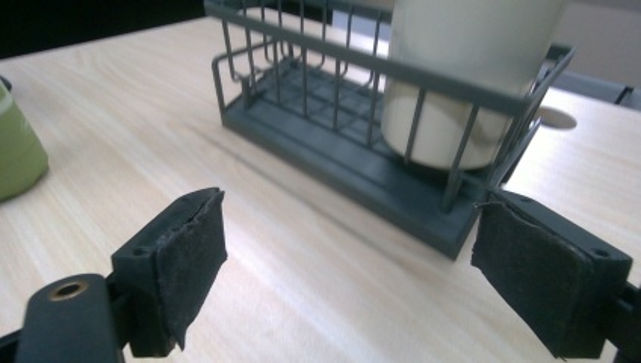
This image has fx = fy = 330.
### Relative to the camera, is the tumbler at <469, 38> farther off than the basket at <318, 144>? Answer yes or no.
No

### For the spot at <357, 236> and the spot at <597, 195>, which is farther from the camera?
The spot at <597, 195>

### I need to know which is nearer the camera, the spot at <346, 153> or the spot at <291, 241>.
The spot at <291, 241>

### What is the true 3D distance from the basket at <318, 144> to the spot at <304, 83>? Report lengths in centimetres. Round it.
5 centimeters

### What's the camera's distance to the spot at <304, 83>? Report lengths in centimetres. Round it.
26 centimeters

### The spot at <463, 93> — depth? Report lengths in centimetres. Round it.
15 centimeters

### The spot at <147, 235> — depth? Report lengths in centimetres. Round it.
7 centimeters

